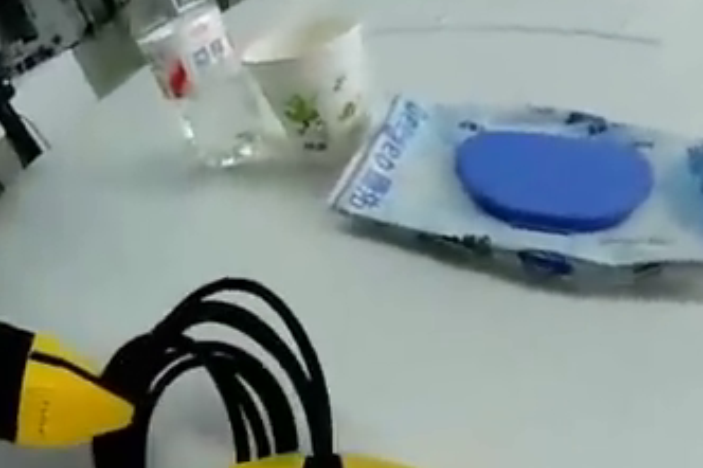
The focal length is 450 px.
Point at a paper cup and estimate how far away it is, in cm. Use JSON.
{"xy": [308, 68], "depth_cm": 22.9}
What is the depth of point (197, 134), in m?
0.308
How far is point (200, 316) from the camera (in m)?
0.167
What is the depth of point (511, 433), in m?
0.139
